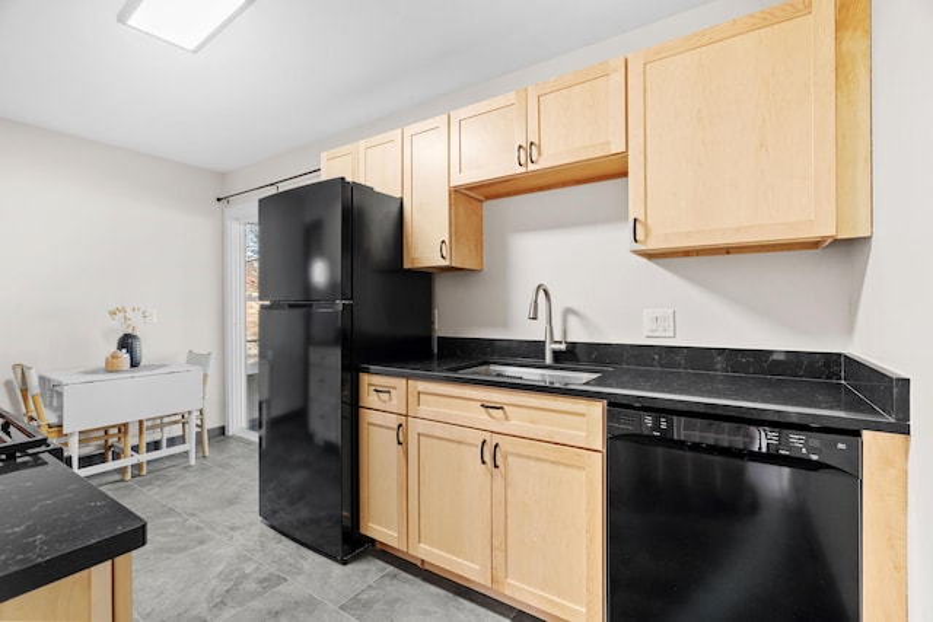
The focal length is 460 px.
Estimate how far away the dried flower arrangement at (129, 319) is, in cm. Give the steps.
Edges: (107, 314), (152, 318)
Actual size ≈ 35.3 cm
Size in pixels = √((152 − 107)² + (318 − 314)²) = 45 px
Distance = focal length × actual size / size in pixels = 460 × 35.3 / 45 = 360.8 cm
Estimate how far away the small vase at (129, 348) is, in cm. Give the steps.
Edges: (131, 332), (131, 367)
Actual size ≈ 26.2 cm
Size in pixels = 367 − 332 = 35 px
Distance = focal length × actual size / size in pixels = 460 × 26.2 / 35 = 344.3 cm
